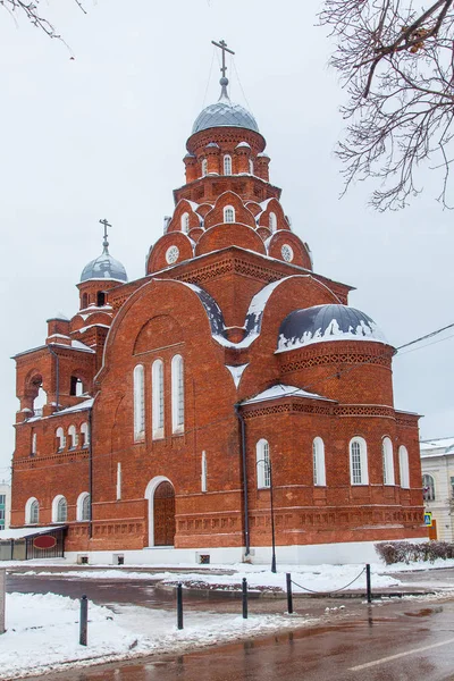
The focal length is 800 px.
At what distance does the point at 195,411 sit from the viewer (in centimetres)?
2964

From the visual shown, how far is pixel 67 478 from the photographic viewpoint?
36.5m

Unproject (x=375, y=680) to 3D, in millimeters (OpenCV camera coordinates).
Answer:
(1477, 3390, 7953)

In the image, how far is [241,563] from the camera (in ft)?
86.7

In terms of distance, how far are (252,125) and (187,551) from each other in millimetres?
20258

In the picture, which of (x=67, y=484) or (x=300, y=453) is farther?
(x=67, y=484)

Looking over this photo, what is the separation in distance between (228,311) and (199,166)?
33.2ft

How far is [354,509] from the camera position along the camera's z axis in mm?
27250

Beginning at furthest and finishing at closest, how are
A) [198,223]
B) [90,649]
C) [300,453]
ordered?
1. [198,223]
2. [300,453]
3. [90,649]

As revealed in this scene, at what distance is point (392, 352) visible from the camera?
29.5m

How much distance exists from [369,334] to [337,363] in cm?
193

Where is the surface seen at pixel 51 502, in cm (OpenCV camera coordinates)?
(-820, 756, 3728)

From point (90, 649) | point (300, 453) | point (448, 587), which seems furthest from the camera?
point (300, 453)

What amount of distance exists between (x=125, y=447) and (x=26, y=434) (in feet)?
30.7

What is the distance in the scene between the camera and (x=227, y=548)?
27.2 meters

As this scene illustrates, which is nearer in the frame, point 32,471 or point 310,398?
point 310,398

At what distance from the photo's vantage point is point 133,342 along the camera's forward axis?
33344mm

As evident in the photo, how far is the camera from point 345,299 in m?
36.6

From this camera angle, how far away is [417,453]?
1259 inches

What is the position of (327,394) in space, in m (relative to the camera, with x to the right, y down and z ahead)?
(3.54, 1.90, 28.09)

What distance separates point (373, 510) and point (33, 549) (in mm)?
16583

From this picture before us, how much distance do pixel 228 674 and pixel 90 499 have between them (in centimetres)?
2678

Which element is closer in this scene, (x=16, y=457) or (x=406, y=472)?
(x=406, y=472)
